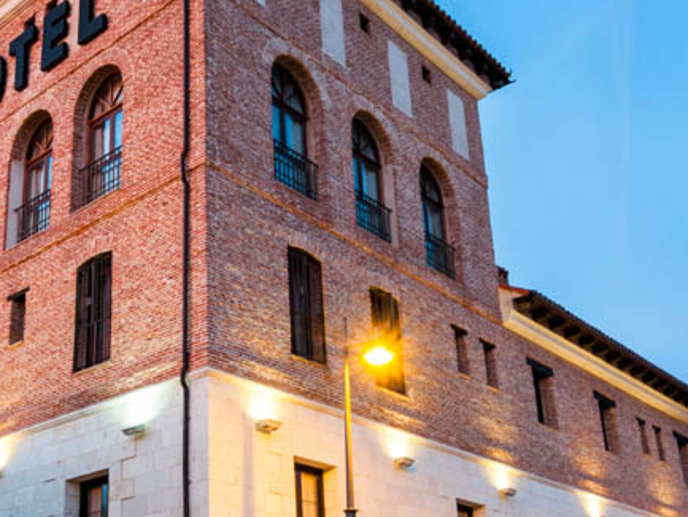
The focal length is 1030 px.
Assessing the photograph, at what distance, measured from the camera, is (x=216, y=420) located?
49.6ft

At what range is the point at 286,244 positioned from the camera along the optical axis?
18012mm

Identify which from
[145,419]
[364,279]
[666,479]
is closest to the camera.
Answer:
[145,419]

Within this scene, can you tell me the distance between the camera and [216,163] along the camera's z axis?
55.4ft

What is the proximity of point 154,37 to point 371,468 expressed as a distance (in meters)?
8.62

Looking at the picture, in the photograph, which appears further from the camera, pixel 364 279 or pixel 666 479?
pixel 666 479

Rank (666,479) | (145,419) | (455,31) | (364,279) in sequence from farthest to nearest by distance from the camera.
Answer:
(666,479), (455,31), (364,279), (145,419)

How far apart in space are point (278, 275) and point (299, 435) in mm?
2726

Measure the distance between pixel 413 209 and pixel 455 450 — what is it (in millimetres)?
5244

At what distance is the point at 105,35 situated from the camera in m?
19.8

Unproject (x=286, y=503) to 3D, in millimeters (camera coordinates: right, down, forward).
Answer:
(-876, 3743, 15819)

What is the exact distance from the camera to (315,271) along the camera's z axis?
18682 millimetres

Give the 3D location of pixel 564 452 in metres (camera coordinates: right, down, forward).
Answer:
(5.48, 4.81, 25.64)

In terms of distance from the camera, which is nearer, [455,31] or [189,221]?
[189,221]

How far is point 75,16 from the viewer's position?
2084 cm

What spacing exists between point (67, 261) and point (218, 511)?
6.34m

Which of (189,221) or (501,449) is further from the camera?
(501,449)

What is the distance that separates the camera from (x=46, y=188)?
67.1 feet

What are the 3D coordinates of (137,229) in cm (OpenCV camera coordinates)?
(-352, -49, 1750)

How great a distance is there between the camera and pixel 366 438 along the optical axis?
18.1 meters

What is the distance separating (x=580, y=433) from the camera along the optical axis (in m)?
27.0

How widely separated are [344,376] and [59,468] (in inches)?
194

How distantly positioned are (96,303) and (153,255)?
182cm
